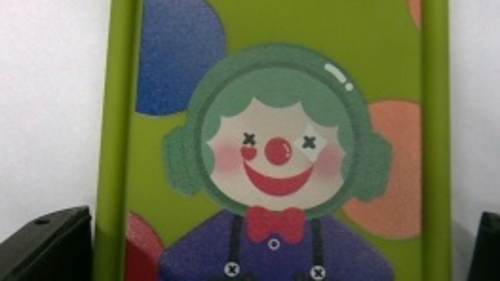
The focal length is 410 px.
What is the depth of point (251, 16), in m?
0.090
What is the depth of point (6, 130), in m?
0.100
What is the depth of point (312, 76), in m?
0.088
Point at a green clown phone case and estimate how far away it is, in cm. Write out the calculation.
Location: (274, 202)
Edges: (99, 193), (447, 193)
Size in pixels = 447 - 99 = 348 px
Actual size ≈ 7.3 cm
Distance = focal length × actual size / size in pixels = 410 × 7.3 / 348 = 8.6 cm
